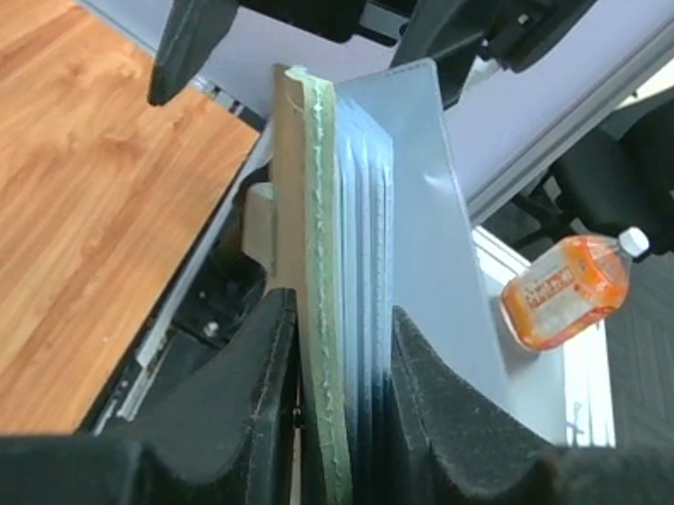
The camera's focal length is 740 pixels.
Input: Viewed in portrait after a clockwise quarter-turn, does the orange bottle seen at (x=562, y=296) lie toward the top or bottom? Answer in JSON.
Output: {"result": "bottom"}
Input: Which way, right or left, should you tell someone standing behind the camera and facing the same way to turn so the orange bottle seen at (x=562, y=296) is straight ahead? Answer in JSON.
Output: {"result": "right"}
